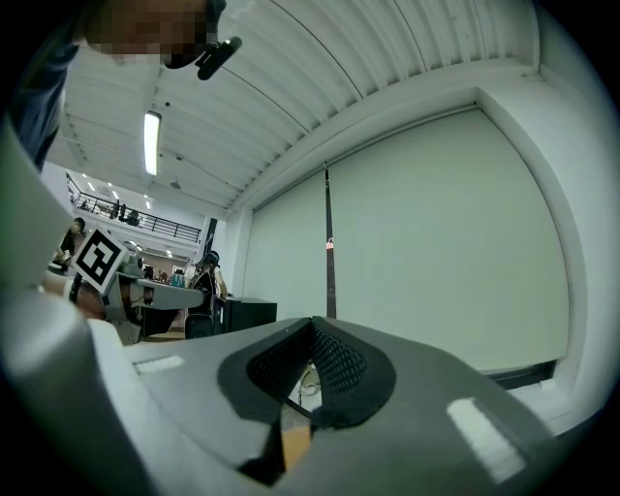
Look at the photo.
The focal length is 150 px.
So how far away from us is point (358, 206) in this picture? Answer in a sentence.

In camera coordinates, point (358, 206) has a depth of 1.22 m.

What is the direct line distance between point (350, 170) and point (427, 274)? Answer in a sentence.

The distance of point (350, 170) from point (427, 274) is about 1.17 m.

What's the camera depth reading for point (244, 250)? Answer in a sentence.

The depth of point (244, 250) is 2.47 m.

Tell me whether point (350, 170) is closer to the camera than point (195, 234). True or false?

True

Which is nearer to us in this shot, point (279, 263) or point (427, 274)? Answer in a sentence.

Looking at point (279, 263) and point (427, 274), the camera sits closer to point (427, 274).

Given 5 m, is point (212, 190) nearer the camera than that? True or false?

True

